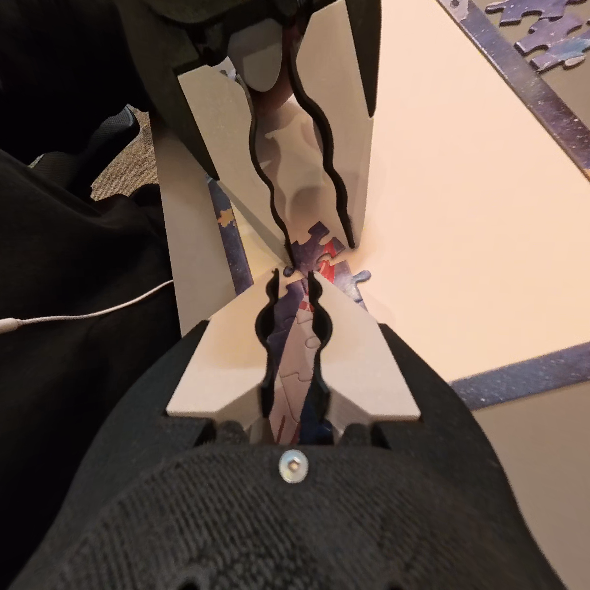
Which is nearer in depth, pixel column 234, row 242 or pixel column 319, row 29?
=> Pixel column 319, row 29.
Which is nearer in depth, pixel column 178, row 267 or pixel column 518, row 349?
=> Pixel column 518, row 349.
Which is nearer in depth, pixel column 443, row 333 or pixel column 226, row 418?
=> Pixel column 226, row 418.
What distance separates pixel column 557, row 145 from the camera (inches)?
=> Approximately 5.2in.
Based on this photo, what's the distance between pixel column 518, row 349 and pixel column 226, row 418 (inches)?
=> Approximately 5.4in.
